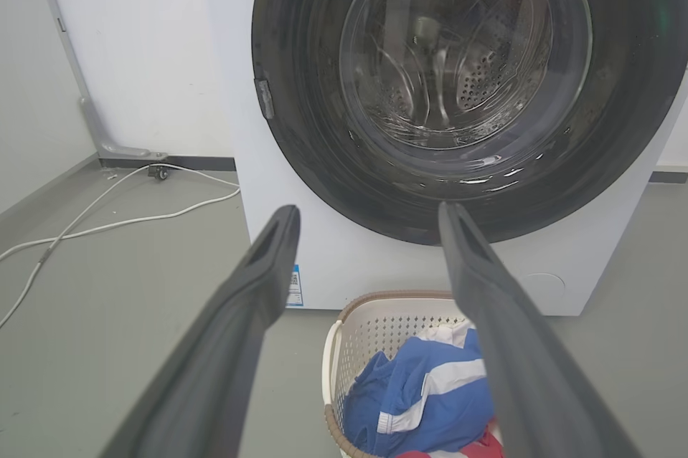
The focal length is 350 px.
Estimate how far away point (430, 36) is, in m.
0.453
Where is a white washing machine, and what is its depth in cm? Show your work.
Location: (453, 69)
Opposite edges: (232, 128), (671, 128)
Span in pixels = 671 - 232 = 439 px
True span ≈ 59.2 cm
Depth = focal length · true span / span in pixels = 350 · 59.2 / 439 = 47.2 cm
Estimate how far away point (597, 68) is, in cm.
40.6
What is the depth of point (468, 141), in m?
0.526
